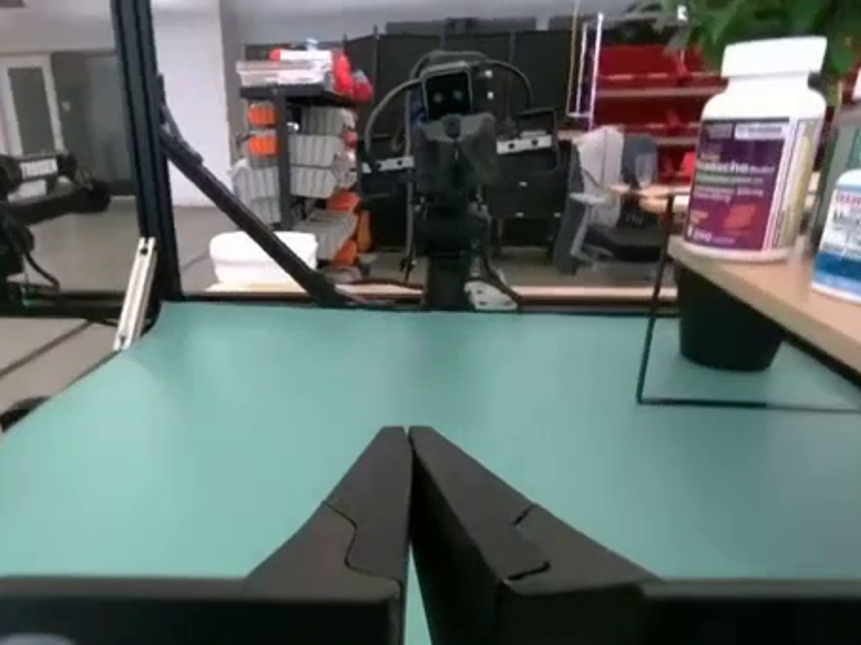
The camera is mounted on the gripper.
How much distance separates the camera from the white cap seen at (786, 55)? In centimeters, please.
35.4 cm or so.
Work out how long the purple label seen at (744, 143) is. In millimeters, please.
Somewhere around 76 mm.
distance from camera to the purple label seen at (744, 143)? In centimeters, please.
It's roughly 36.6 cm from the lens.
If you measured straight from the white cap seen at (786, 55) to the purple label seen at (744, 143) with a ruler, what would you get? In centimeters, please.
Roughly 5.2 cm in a straight line.
